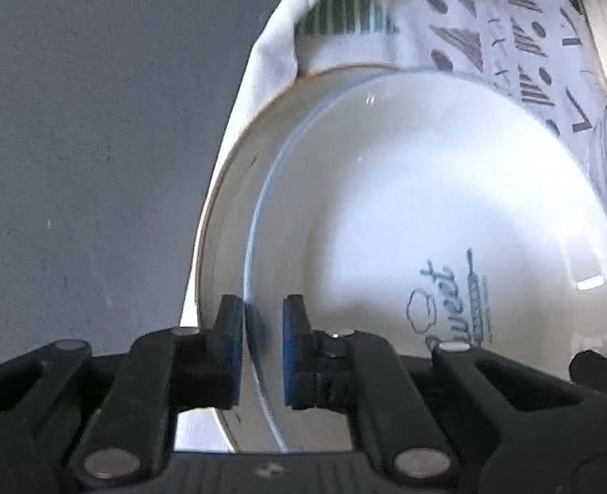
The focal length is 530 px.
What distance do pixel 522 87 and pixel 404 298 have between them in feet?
0.71

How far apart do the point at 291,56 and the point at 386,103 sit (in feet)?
0.17

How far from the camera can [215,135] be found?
21.6 cm

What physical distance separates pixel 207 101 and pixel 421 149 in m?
0.10

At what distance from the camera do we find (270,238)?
0.18m

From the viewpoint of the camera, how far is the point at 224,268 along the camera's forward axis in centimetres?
16.3

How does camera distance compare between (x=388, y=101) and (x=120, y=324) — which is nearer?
(x=120, y=324)

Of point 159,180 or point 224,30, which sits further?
point 224,30

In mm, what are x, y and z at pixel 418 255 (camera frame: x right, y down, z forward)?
(50, 4, 228)

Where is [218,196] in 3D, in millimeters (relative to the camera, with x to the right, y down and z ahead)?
(-27, -16, 167)

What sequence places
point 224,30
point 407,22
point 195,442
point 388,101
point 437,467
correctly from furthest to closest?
point 407,22 → point 224,30 → point 388,101 → point 195,442 → point 437,467

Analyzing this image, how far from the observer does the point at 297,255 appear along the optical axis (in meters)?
0.19

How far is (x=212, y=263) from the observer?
161mm

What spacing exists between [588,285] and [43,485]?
25.5cm

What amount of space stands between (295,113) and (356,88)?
2.6cm

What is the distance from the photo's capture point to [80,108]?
0.19 metres

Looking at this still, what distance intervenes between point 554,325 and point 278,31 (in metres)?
0.19

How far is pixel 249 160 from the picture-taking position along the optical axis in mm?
175

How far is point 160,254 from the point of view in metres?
0.20

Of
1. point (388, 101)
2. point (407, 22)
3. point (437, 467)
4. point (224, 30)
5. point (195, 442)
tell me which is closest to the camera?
point (437, 467)

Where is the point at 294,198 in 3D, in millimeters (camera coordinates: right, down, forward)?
(-3, -17, 189)

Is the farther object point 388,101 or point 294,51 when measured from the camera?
point 294,51

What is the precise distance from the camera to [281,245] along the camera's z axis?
0.18 m
